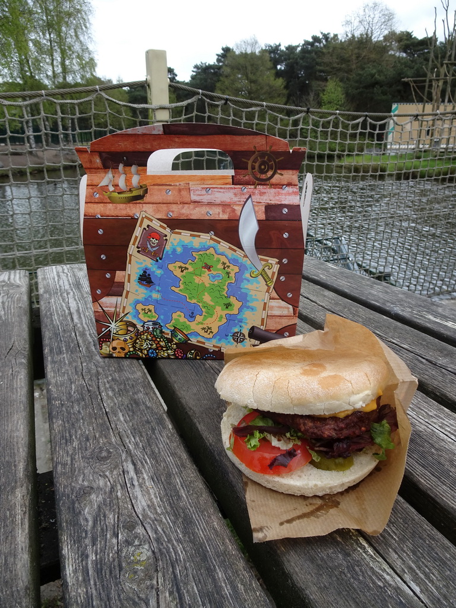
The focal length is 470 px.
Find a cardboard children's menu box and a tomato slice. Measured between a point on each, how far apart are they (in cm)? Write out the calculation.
Cardboard children's menu box: pixel (193, 238), depth ≈ 44.4 cm
Tomato slice: pixel (268, 453), depth ≈ 33.5 cm
Offset in the image plane ≈ 17.8 cm
Depth offset = 44.4 - 33.5 = 10.9 cm
Distance = sqrt(offset in the image plane^2 + depth offset^2) = sqrt(17.8^2 + 10.9^2) = 20.9 cm
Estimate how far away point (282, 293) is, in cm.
45.5
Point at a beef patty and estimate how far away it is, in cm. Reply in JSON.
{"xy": [332, 423], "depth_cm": 34.5}
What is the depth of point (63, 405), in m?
0.422
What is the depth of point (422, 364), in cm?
49.3
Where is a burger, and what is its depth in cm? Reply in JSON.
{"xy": [306, 418], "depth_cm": 34.8}
